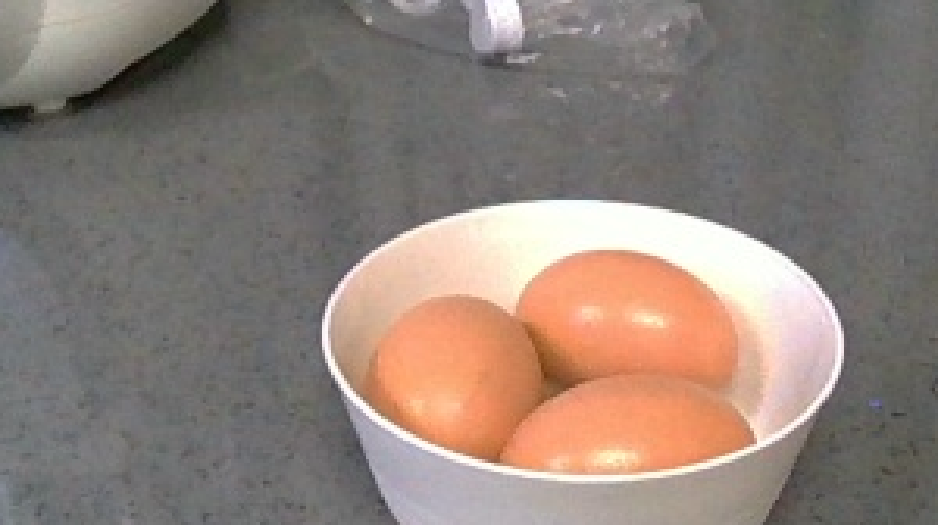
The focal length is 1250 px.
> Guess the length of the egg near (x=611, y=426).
1.9 in
